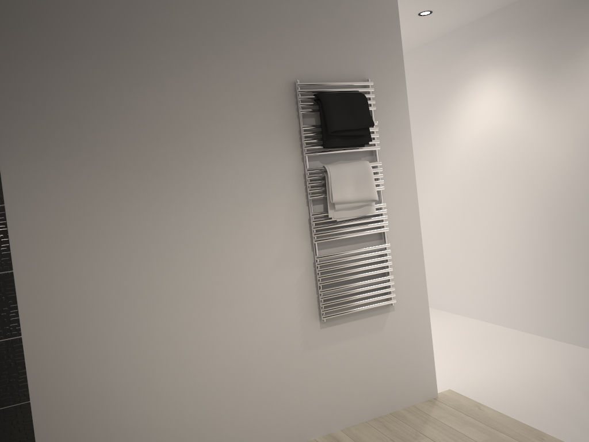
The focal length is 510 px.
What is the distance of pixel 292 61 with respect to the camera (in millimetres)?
2695

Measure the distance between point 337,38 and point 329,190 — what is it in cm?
85

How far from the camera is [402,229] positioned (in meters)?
2.97

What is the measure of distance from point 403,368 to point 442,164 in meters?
2.30

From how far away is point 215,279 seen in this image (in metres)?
2.51

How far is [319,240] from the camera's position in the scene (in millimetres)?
2695

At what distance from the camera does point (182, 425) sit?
7.98 ft

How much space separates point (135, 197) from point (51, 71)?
2.13 ft

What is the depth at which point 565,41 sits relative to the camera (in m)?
3.45

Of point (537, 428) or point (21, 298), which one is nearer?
point (21, 298)

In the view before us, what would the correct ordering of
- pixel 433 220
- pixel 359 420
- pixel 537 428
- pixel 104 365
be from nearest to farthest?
pixel 104 365
pixel 537 428
pixel 359 420
pixel 433 220

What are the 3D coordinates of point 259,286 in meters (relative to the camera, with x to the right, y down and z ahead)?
(-0.18, 0.42, 2.60)

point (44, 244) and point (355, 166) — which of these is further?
point (355, 166)

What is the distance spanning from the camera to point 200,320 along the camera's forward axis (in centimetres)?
247

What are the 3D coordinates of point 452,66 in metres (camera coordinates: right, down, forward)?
(1.38, -1.20, 4.44)

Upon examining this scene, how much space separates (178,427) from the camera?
2.42 metres

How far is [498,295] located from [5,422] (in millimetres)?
3611

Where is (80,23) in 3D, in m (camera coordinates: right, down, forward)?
(-0.95, -0.80, 2.27)

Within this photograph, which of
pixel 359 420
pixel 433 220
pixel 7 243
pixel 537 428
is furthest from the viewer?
pixel 433 220

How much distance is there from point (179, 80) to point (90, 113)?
0.44m

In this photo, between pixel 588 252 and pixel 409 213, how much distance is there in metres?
1.45

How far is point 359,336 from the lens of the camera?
284 centimetres

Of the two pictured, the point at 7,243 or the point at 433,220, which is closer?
the point at 7,243
